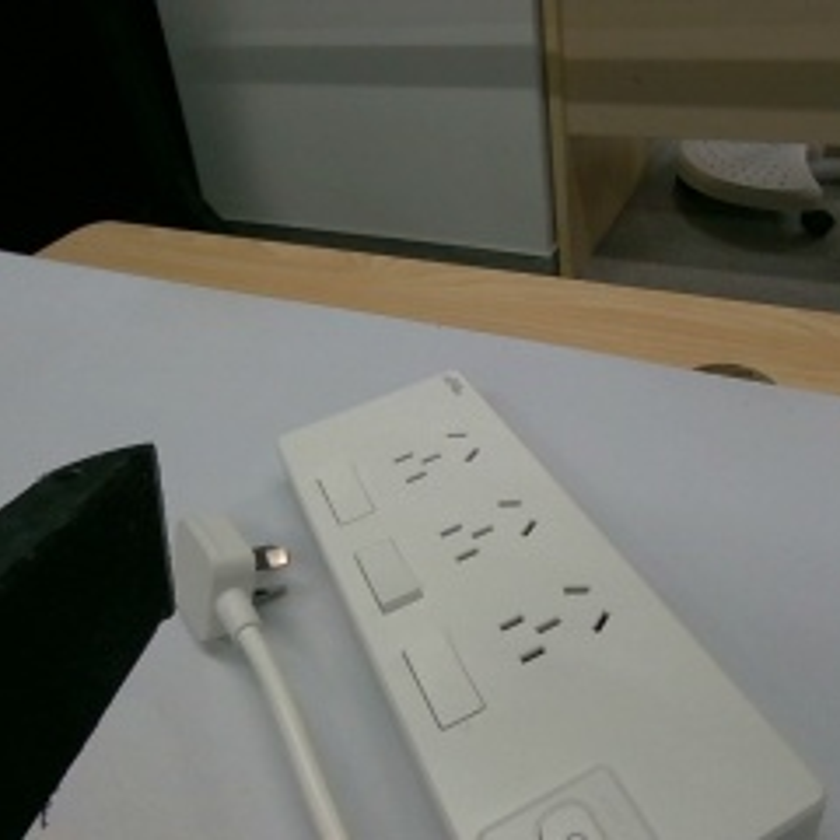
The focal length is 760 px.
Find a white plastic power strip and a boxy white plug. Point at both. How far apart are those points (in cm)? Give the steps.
White plastic power strip: at (586, 733), depth ~ 20.0 cm
Boxy white plug: at (225, 568), depth ~ 25.1 cm
Difference across the image ~ 11.5 cm
Depth difference = 25.1 - 20.0 = 5.1 cm
Total distance = sqrt(difference across the image**2 + depth difference**2) = sqrt(11.5**2 + 5.1**2) = 12.6 cm
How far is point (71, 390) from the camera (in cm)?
41.2
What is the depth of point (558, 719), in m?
0.204
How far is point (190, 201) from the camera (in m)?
1.460
